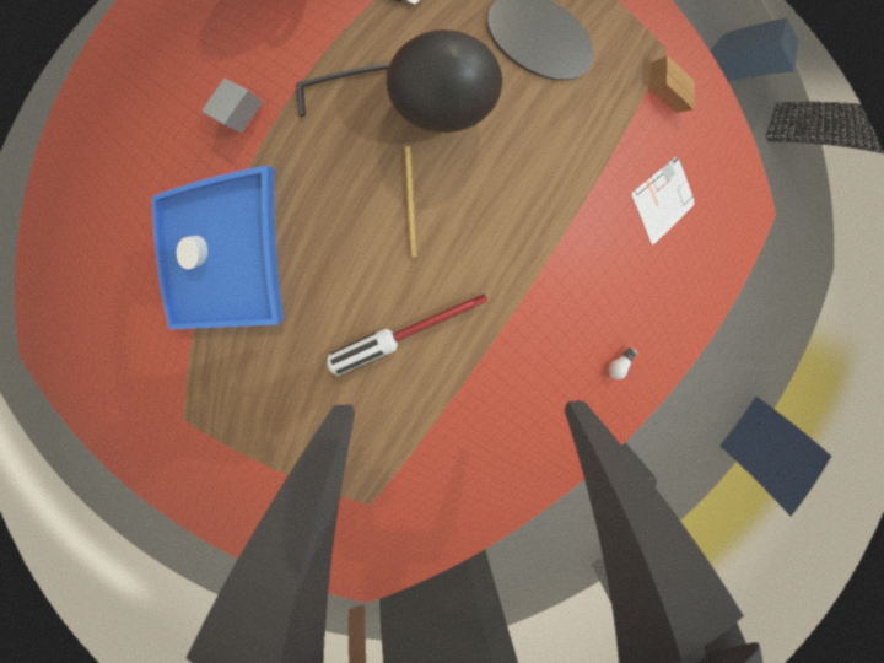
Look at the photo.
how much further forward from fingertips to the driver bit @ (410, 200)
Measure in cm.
The fingertips would draw level with the driver bit @ (410, 200) after a forward move of 12cm.
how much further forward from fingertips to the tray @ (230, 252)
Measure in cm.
The fingertips would draw level with the tray @ (230, 252) after a forward move of 10cm.
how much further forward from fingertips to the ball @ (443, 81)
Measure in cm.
The fingertips would draw level with the ball @ (443, 81) after a forward move of 8cm.
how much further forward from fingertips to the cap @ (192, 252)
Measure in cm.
The fingertips would draw level with the cap @ (192, 252) after a forward move of 9cm.
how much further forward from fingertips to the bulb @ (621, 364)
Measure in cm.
The fingertips would draw level with the bulb @ (621, 364) after a forward move of 11cm.
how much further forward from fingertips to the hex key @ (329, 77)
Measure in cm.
The fingertips would draw level with the hex key @ (329, 77) after a forward move of 13cm.
